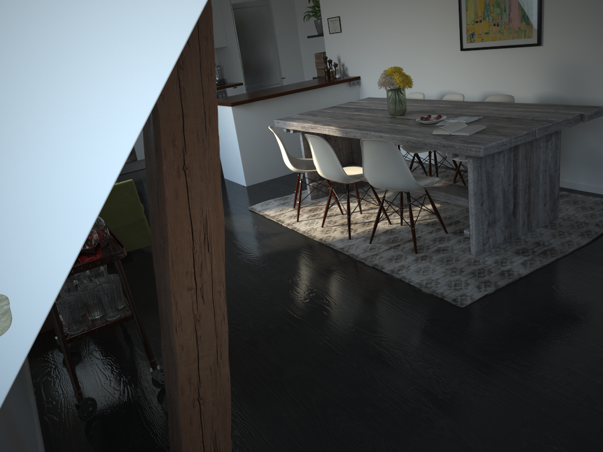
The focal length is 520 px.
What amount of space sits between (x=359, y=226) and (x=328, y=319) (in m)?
1.37

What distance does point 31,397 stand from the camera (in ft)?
8.19

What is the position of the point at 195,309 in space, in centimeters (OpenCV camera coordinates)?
(-28, 22, 137)

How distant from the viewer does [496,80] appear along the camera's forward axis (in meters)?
4.55

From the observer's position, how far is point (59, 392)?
2591 mm

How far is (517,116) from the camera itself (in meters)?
3.38

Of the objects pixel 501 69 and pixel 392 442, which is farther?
pixel 501 69

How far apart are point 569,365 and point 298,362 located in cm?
120

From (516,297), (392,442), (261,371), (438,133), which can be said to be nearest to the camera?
(392,442)

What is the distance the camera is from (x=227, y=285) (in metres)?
3.46

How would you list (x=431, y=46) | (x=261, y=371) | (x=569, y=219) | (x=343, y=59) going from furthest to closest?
1. (x=343, y=59)
2. (x=431, y=46)
3. (x=569, y=219)
4. (x=261, y=371)

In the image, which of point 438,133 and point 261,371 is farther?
point 438,133

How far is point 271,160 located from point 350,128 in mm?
2107

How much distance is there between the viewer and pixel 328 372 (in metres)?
2.43

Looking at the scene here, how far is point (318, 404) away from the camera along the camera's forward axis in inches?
87.8

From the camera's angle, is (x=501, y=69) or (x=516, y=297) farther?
(x=501, y=69)

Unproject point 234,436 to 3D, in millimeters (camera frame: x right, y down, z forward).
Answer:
(-274, 856, 2123)

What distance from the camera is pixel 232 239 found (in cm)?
427

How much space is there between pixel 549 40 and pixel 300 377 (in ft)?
10.8

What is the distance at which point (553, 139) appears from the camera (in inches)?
136

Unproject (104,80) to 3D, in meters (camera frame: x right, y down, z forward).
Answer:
(-0.24, -0.18, 0.63)

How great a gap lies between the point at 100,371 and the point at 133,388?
0.29 metres

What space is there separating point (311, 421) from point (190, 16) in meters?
1.83
